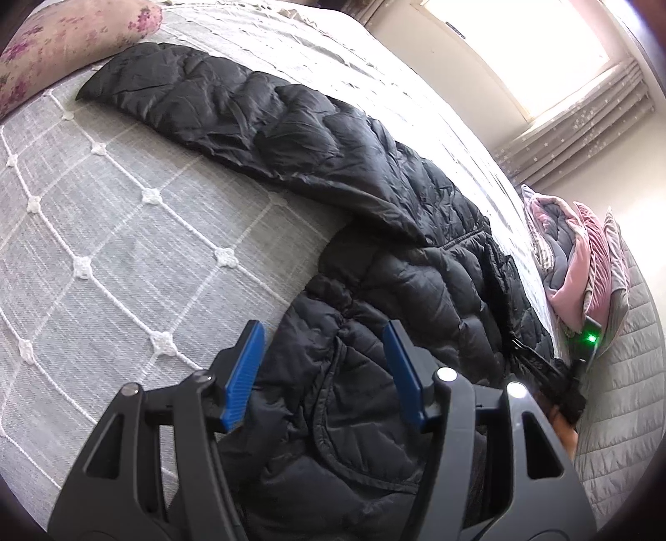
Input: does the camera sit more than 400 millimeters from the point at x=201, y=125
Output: No
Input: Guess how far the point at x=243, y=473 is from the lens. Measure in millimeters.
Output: Approximately 98 millimeters
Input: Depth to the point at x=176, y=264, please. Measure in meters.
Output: Approximately 0.143 meters
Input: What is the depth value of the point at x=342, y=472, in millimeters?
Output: Approximately 119 millimeters
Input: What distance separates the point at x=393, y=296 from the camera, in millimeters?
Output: Approximately 198 millimeters
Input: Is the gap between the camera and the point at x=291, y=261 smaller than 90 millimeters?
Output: No
